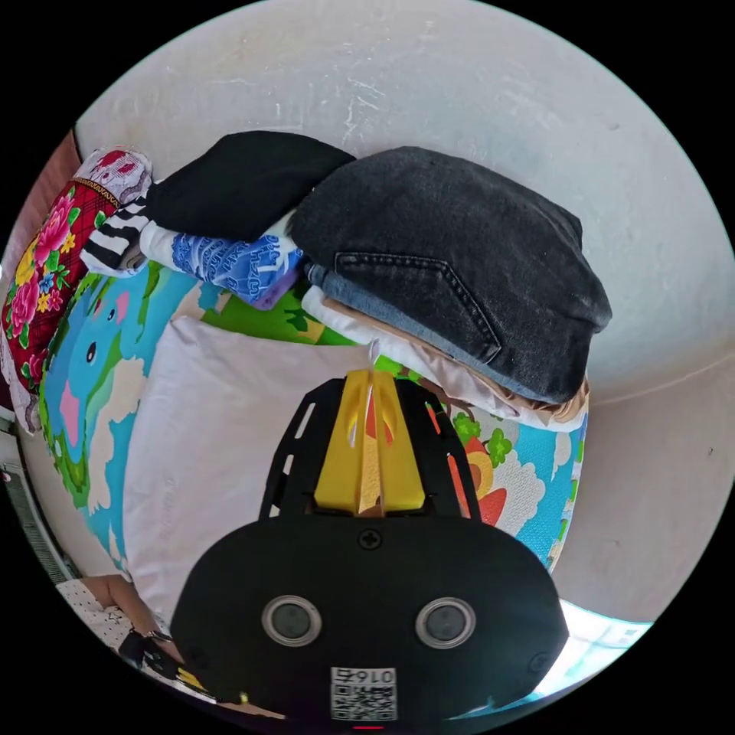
Does pixel (494, 532) appear deeper in the image than pixel (504, 345)? Write 1 for yes and 0 for no. 0
What is the distance between the camera and pixel (468, 266)? I need it in inches. Leave out the unit. 6.7
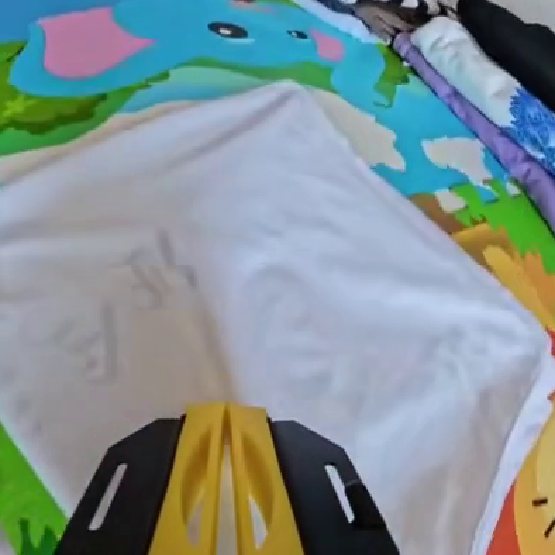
Does pixel (154, 361) appear deeper in the image than pixel (80, 102)? Write 1 for yes and 0 for no. 0
What is the distance between the camera and pixel (13, 548)? I need it in inches. Leave out the unit. 5.2
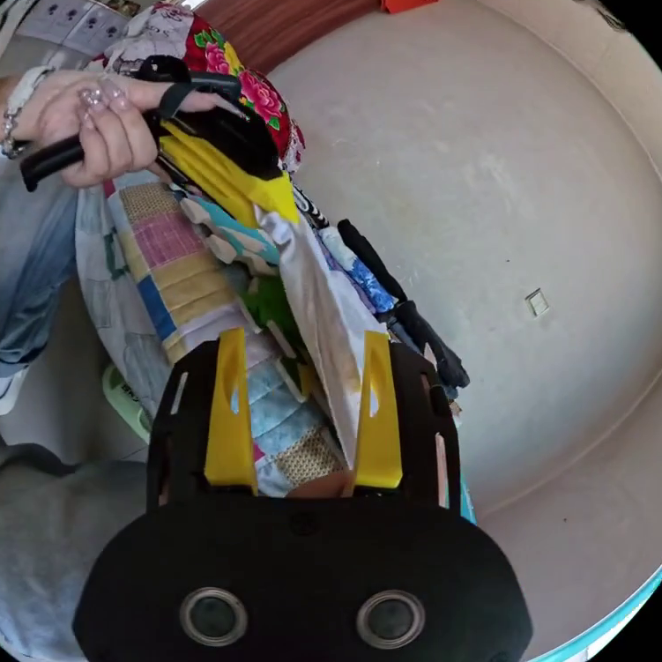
Does pixel (426, 323) appear deeper in the image than pixel (331, 199)? Write 1 for yes and 0 for no. 0
What is the distance between the camera and pixel (471, 346)? I need it in inches. Leave out the unit. 45.9
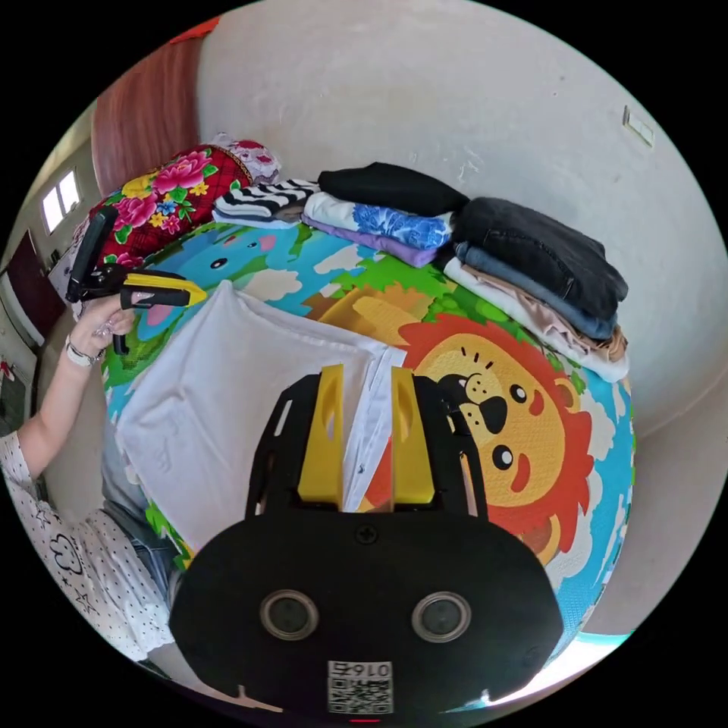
Does pixel (277, 359) appear deeper in the image than pixel (477, 191)? Write 1 for yes and 0 for no. 0
What is the distance between the camera and pixel (543, 309)? I need it in inches. Leave out the unit. 12.4
